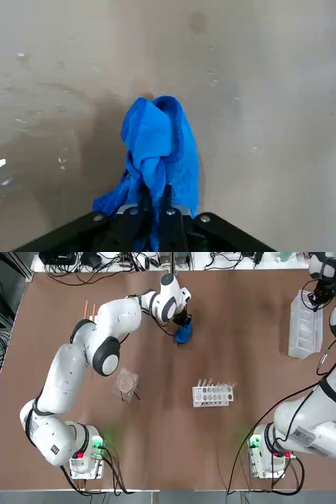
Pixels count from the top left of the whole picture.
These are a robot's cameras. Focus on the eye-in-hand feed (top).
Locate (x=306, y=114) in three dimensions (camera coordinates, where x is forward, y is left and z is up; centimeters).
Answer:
(25.5, -17.4, 1.4)

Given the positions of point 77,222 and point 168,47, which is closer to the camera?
point 77,222

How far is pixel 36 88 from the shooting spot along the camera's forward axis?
0.537 feet

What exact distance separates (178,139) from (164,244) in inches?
2.92

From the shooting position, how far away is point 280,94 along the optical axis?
0.240 meters

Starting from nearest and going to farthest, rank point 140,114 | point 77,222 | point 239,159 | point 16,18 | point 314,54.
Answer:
point 77,222
point 140,114
point 16,18
point 239,159
point 314,54

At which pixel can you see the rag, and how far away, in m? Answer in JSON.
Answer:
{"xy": [152, 134], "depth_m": 0.137}

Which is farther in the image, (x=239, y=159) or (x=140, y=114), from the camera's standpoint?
(x=239, y=159)

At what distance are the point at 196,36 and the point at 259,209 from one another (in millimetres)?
203

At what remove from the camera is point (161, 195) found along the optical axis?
0.128 metres

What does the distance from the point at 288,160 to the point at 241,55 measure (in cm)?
13.8

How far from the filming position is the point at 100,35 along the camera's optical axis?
0.583 ft

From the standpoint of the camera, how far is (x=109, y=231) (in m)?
0.089

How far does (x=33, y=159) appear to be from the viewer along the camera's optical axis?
163 mm

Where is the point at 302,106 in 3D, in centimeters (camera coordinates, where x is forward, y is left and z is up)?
(25.2, -16.6, 2.4)

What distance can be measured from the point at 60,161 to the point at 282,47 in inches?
10.35

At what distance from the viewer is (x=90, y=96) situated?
6.94 inches

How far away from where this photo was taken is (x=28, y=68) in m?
0.162
